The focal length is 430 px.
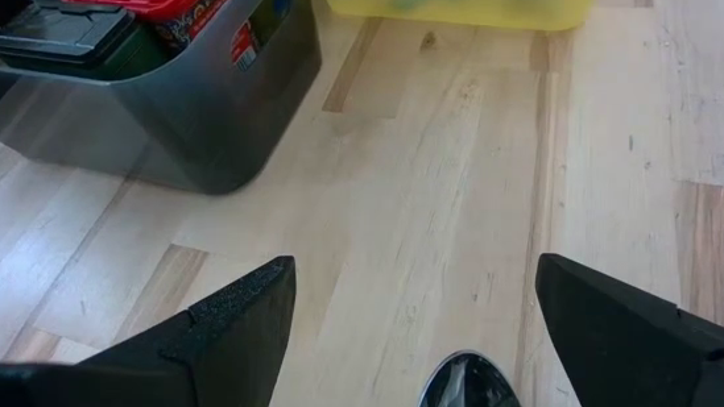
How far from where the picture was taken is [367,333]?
16.8 centimetres

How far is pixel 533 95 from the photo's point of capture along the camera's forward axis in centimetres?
22.1

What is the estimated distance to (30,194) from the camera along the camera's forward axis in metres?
0.244

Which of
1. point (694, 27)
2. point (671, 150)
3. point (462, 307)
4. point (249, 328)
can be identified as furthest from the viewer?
point (694, 27)

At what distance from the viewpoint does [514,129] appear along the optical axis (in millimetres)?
211

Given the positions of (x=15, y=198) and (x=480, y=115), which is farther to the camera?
(x=15, y=198)

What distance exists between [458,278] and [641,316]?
0.345 ft

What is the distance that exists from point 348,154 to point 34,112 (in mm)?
145

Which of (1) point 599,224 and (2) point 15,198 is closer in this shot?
(1) point 599,224

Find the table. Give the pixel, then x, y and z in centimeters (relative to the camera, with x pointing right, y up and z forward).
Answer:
(413, 279), at (2.1, -3.2, 17.7)

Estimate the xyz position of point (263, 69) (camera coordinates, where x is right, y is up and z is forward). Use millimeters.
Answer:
(-48, 65, 208)

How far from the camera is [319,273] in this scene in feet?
0.611

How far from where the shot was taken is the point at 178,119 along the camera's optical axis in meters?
0.178

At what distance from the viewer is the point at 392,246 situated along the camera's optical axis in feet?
0.613

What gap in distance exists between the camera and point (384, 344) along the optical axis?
164 mm

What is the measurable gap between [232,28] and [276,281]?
0.131 metres

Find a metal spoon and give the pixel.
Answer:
[471, 393]

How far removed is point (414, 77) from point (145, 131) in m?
0.143

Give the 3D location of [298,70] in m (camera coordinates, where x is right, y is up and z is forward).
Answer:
(-0.035, 0.075, 0.240)
